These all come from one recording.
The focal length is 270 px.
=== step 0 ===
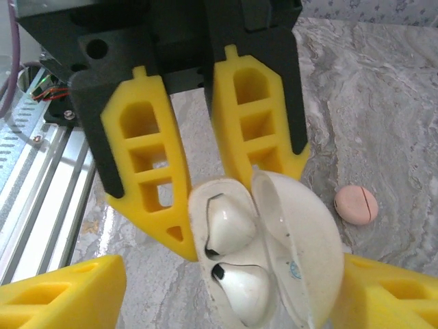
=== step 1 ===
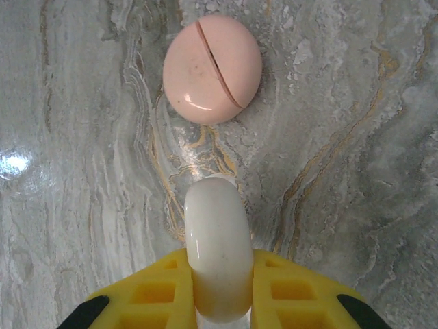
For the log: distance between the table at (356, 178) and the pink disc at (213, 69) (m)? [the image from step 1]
about 0.076 m
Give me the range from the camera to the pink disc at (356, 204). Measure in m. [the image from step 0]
about 0.310 m
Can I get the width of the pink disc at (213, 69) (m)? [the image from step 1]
about 0.049 m
